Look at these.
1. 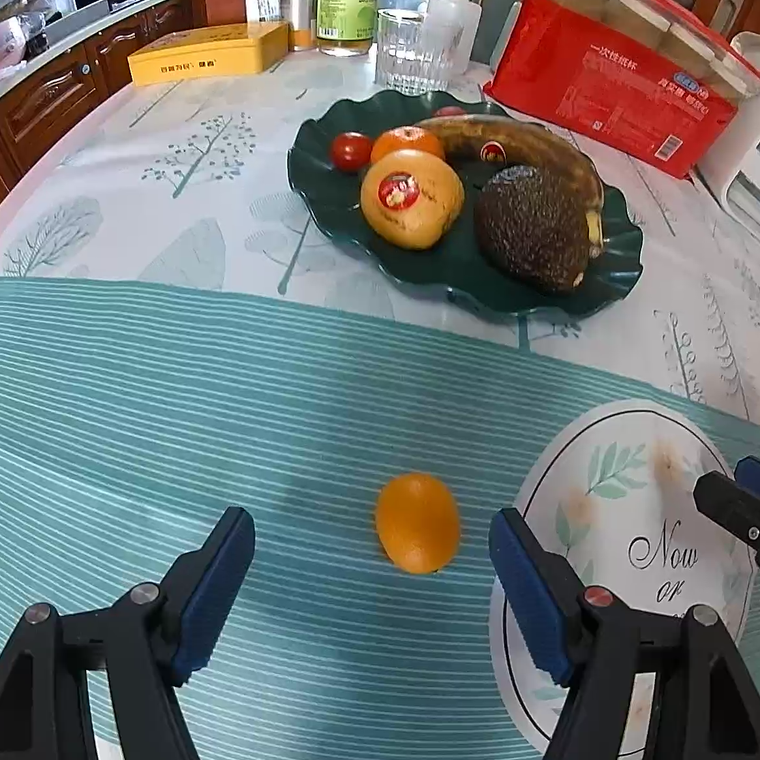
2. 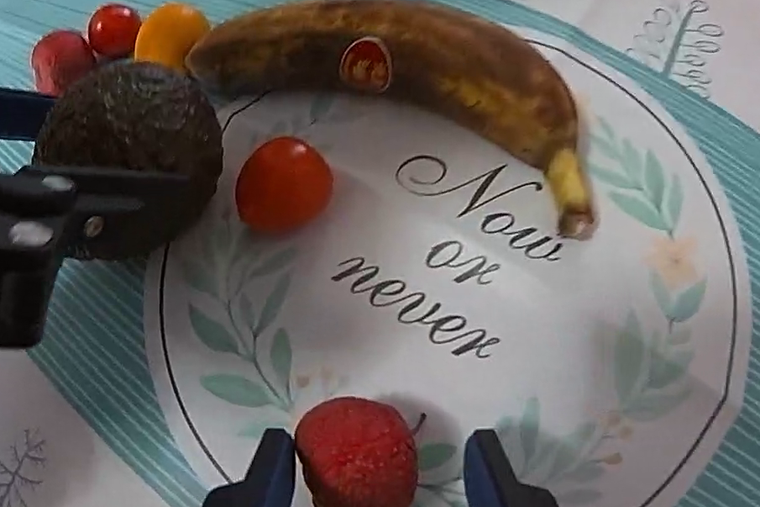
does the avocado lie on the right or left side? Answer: Left
